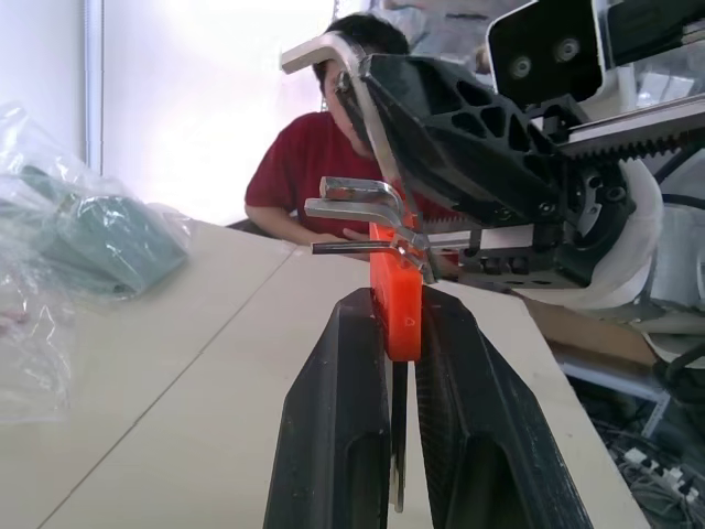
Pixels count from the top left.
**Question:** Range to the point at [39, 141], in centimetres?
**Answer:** 57.9 cm, roughly.

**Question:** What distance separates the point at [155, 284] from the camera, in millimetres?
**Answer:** Looks like 508 mm.

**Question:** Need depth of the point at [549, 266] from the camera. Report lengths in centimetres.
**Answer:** The camera is 10.2 cm from the point at [549, 266].

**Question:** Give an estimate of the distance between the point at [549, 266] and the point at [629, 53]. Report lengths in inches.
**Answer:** Approximately 3.8 in.

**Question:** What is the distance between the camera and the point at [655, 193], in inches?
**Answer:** Close to 4.5 in.

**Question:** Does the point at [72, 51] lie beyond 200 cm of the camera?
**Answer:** No.

